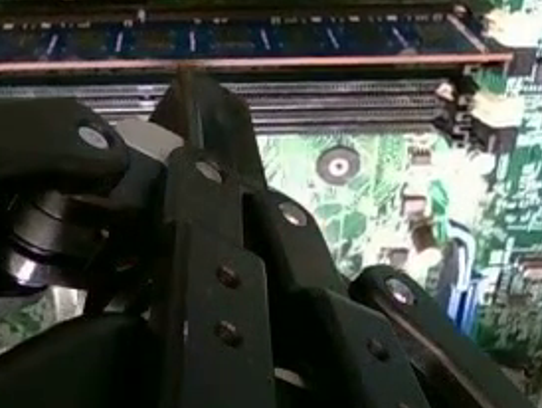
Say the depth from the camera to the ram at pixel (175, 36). 17.3 cm
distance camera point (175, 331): 7.9 cm
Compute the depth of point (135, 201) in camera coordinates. 11.0 cm
